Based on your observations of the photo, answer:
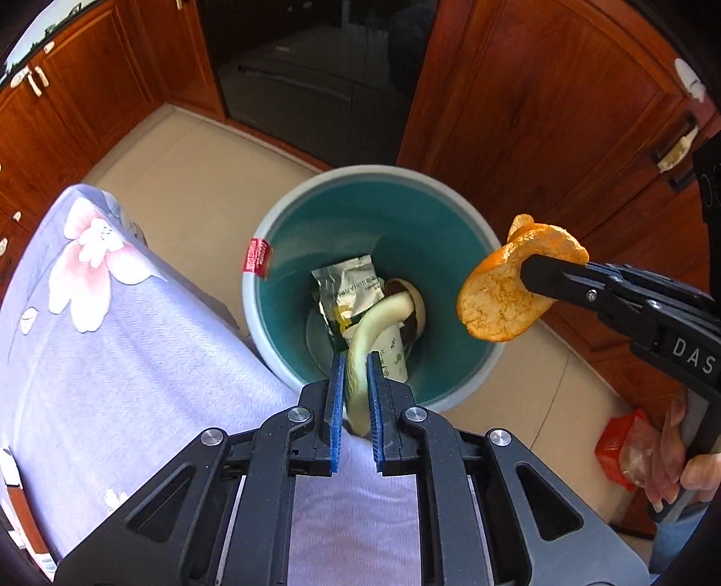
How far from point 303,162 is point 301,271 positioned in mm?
510

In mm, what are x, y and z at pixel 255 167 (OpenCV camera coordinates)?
(-304, -397, 774)

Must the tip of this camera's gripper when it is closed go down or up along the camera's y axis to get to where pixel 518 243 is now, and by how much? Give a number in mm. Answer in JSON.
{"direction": "up", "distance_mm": 57}

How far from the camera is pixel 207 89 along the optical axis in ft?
1.989

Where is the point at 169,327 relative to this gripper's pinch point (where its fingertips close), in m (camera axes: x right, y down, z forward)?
(-0.111, -0.014, 0.010)

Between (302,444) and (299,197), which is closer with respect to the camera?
(302,444)

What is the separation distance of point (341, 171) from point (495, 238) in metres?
0.160

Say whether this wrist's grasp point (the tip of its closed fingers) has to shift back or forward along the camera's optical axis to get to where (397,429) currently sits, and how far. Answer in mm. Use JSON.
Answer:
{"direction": "back", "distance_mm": 56}

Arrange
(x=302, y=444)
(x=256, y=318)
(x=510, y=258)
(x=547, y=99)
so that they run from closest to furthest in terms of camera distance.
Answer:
(x=302, y=444) < (x=510, y=258) < (x=256, y=318) < (x=547, y=99)

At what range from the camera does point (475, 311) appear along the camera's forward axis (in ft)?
0.434

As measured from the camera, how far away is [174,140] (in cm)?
80.9

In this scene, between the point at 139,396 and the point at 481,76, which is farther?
the point at 481,76

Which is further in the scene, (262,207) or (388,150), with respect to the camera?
(262,207)

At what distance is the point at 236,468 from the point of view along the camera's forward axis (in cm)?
6.1

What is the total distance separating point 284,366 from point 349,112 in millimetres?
494

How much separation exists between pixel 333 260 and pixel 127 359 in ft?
0.955

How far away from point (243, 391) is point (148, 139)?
1287 millimetres

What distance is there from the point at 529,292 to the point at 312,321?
0.369 metres

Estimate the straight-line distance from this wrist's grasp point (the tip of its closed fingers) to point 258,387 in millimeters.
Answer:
53

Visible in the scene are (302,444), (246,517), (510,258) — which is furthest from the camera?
(510,258)

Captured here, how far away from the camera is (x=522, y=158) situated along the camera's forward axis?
32.5 centimetres

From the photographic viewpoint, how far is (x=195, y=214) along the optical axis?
0.717m

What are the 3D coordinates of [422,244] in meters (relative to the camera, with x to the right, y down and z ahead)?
(0.084, -0.058, 0.321)

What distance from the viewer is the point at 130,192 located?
2.398ft

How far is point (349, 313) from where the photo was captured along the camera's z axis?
0.367 m

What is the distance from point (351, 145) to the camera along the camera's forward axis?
549 millimetres

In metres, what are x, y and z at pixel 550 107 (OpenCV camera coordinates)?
(0.259, -0.242, 0.228)
